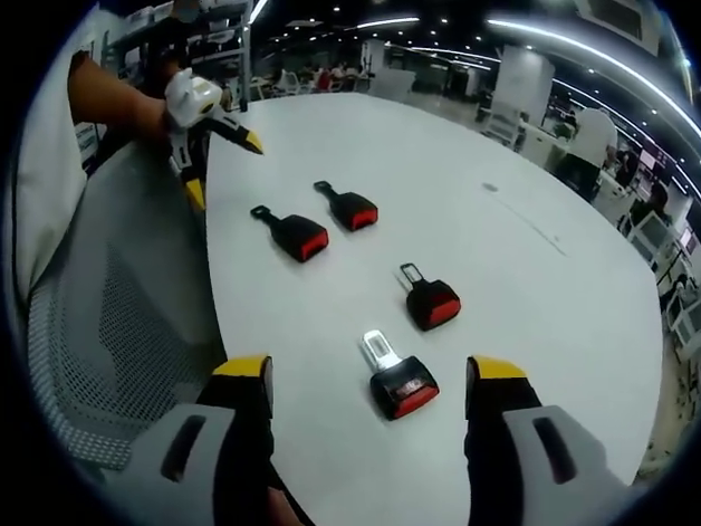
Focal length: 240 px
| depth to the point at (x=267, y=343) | 22.8 cm. |
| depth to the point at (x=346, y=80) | 349.5 cm. |
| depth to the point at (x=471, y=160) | 68.7 cm. |
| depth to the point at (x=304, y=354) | 22.4 cm. |
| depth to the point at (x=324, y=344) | 23.4 cm. |
